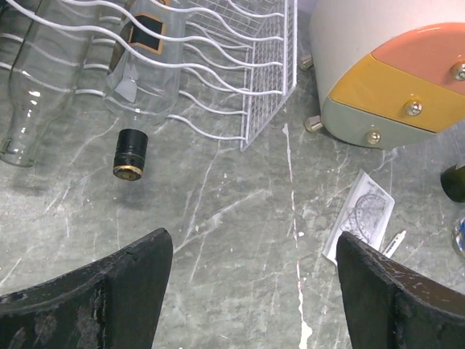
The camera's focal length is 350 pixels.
With respect to the picture, does the small white packet head down or up to reach the black cap at (132, 140)?
[A] up
[B] down
[A]
does moving the small white packet to the black cap at (132, 140) mean bringing it closer to the camera or farther from the camera?
[A] closer
[B] farther
[A]
Is the black cap at (132, 140) over 4 cm wide?
[A] Yes
[B] No
[B]
